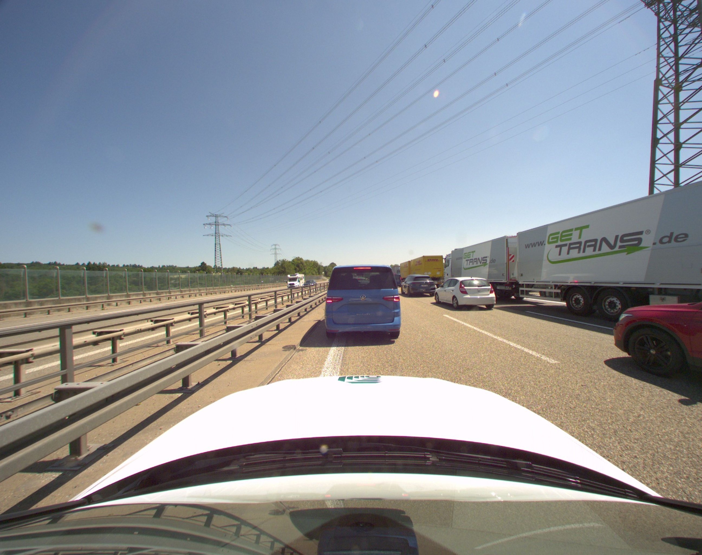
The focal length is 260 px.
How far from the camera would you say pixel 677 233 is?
21.7 ft

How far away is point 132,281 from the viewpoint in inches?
1095

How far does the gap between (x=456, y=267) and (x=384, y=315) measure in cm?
1683

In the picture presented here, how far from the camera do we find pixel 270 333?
22.9 ft

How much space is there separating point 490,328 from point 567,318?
367 centimetres

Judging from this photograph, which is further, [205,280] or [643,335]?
[205,280]

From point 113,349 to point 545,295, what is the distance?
53.9 feet

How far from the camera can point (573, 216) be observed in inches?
380

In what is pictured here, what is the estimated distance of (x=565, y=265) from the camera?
10.2 meters

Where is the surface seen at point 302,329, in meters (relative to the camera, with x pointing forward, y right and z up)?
(7.54, -1.54, -1.52)

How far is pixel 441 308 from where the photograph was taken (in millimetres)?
12454

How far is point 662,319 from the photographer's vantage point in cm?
383

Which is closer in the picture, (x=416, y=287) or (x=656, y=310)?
(x=656, y=310)

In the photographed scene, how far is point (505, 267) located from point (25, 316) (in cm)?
3198

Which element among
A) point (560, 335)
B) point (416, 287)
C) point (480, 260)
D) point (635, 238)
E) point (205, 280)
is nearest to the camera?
point (560, 335)

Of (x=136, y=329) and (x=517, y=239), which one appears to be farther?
(x=517, y=239)

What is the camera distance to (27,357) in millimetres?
3475

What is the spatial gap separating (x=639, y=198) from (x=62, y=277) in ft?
113

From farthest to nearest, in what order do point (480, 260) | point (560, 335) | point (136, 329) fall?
point (480, 260) > point (560, 335) > point (136, 329)

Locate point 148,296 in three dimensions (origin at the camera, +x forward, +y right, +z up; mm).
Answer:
(29582, -23357, -2298)

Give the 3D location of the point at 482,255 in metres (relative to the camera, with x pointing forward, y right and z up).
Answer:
(16.91, 8.13, 1.28)

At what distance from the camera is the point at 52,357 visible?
3.75 meters

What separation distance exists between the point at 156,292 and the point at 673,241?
39.9m
